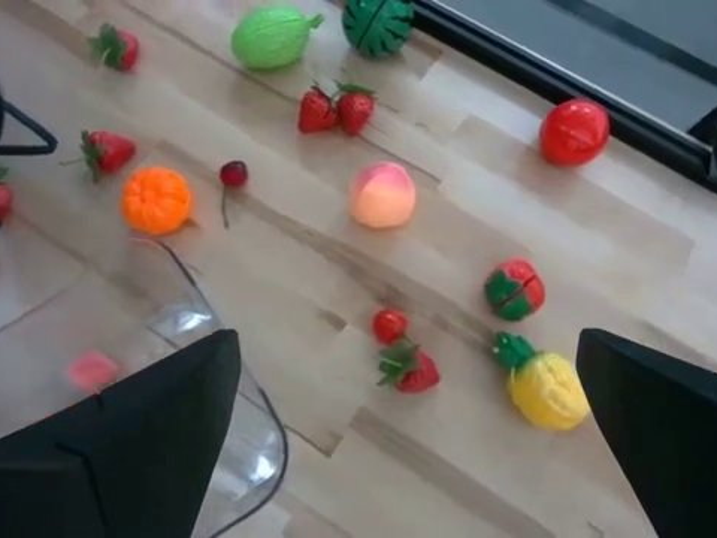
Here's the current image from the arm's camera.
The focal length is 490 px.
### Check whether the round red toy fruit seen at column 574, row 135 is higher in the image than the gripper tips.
Yes.

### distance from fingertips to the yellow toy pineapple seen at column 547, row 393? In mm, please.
245 mm from the fingertips.

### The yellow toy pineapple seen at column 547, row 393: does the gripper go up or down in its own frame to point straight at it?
The gripper should go down.

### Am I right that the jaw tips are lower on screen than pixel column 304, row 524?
No.

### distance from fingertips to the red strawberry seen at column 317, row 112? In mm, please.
334 mm from the fingertips.

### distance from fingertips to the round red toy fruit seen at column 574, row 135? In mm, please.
346 mm from the fingertips.

